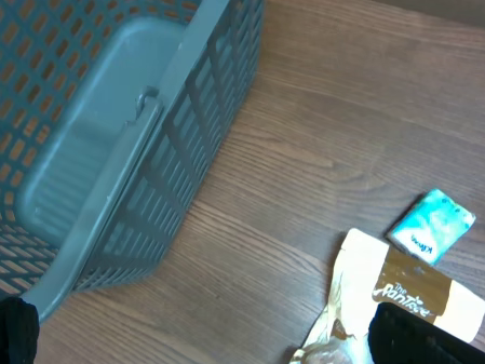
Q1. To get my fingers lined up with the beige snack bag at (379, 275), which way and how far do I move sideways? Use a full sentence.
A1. To line the gripper up with the beige snack bag at (379, 275), it needs to move 18.5 cm right.

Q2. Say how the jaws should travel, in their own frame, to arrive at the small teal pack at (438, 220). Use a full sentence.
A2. Measured from the fingertips in the gripper frame, the small teal pack at (438, 220) lies 25.8 cm right, 12.0 cm down and 25.6 cm forward.

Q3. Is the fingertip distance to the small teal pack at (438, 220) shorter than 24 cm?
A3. no

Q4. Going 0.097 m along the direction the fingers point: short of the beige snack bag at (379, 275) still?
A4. yes

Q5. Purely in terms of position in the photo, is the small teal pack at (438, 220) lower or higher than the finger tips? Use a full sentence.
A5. In the photo, the small teal pack at (438, 220) appears higher than the finger tips.

